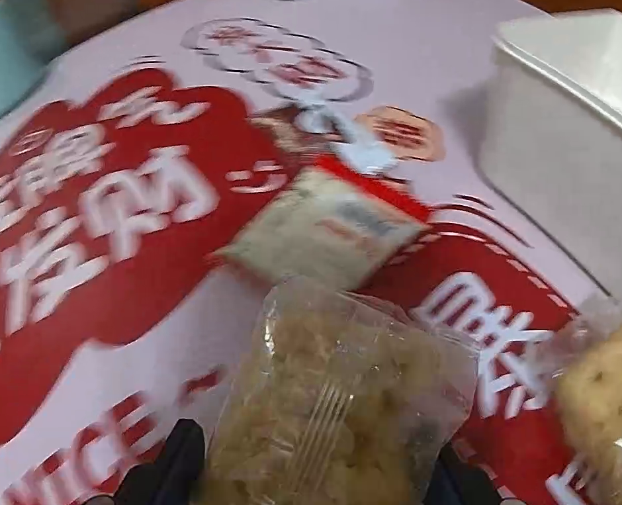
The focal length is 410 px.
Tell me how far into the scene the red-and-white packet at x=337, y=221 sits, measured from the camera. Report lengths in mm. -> I'd estimate 181 mm.
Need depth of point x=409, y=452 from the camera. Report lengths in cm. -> Point x=409, y=452 sits about 8.9 cm away.
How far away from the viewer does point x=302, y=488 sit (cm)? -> About 8.2 cm from the camera.
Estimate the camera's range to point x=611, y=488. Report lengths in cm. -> 10.6 cm.
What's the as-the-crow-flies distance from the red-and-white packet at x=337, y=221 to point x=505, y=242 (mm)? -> Estimated: 88 mm.
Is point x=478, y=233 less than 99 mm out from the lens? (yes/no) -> no
